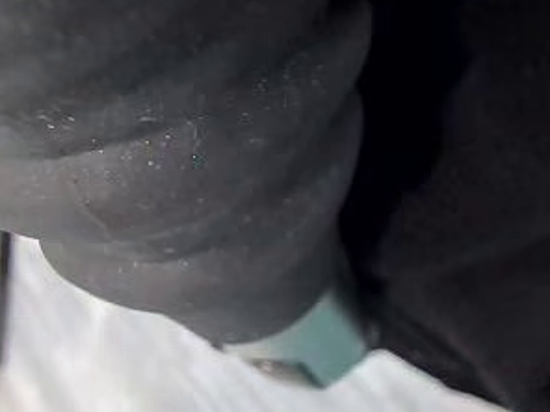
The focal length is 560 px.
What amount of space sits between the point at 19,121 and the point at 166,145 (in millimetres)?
14

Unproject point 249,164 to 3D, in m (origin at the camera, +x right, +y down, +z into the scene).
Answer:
(-0.003, -0.005, 0.062)

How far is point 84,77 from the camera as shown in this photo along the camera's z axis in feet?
0.173

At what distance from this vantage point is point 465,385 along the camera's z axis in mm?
103

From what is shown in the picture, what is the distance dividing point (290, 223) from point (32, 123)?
0.098ft

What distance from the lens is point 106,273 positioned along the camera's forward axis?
3.00 inches

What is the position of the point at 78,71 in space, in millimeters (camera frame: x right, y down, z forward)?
(-17, -12, 52)

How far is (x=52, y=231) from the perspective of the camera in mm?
70

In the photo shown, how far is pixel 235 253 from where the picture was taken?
0.235 feet

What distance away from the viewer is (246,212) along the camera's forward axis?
67mm

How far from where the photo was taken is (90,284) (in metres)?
0.080

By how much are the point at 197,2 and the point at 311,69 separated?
13 mm

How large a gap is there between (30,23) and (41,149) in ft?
0.046

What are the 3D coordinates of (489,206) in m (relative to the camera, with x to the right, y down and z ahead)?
(0.031, 0.000, 0.078)

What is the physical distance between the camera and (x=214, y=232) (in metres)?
0.069

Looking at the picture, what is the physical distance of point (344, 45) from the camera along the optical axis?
0.061 m
